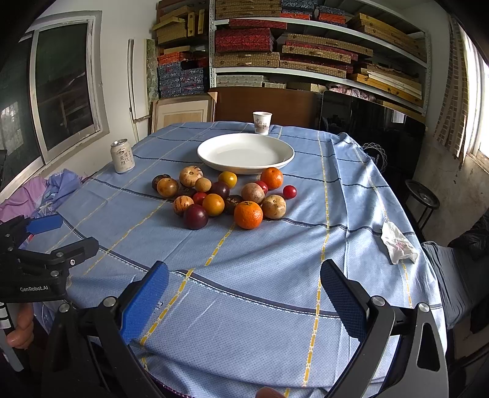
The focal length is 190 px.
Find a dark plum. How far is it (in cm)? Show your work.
Location: (196, 216)
Endpoints: (189, 205), (199, 229)
Size in pixels = √((199 − 189)² + (229 − 205)²) = 26 px
True size ≈ 4.0 cm
Distance = focal length × true size / size in pixels = 190 × 4.0 / 26 = 29.2 cm
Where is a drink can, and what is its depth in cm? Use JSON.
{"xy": [122, 156], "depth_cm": 43.2}
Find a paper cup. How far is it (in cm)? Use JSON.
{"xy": [262, 122], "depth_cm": 65.6}
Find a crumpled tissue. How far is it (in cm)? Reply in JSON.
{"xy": [397, 243], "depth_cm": 24.9}
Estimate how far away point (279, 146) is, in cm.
53.4
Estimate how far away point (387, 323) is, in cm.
4.7
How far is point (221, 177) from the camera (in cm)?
37.4
